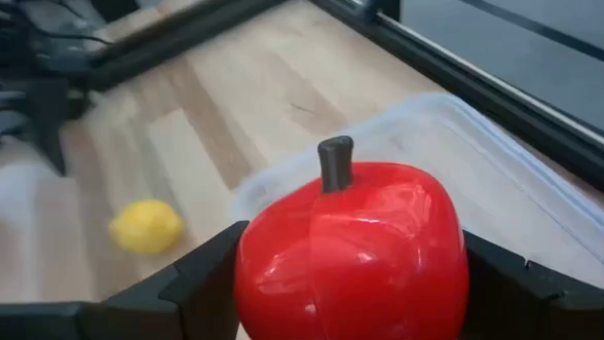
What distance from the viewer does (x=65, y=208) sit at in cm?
32.5

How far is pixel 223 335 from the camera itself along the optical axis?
3.11 inches

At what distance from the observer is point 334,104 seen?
0.341 m

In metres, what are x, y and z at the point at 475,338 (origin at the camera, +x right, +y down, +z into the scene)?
(0.041, 0.040, 0.077)

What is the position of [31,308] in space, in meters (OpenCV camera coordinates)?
(-0.029, 0.015, 0.036)

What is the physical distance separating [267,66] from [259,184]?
0.229 m

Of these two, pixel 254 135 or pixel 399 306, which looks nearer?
pixel 399 306

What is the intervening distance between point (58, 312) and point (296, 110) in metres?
0.321

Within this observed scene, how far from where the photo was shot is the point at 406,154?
0.942 ft

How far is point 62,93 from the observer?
27.9 centimetres

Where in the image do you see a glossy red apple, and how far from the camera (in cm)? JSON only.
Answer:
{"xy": [351, 259], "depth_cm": 6.2}

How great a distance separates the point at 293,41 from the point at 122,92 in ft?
0.738

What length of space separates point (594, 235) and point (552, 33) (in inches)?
77.87

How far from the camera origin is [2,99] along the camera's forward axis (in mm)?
264

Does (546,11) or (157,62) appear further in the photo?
(546,11)

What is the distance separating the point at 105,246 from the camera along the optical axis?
0.290 metres

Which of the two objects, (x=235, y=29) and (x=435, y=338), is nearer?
(x=435, y=338)

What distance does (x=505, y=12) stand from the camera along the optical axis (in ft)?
5.903
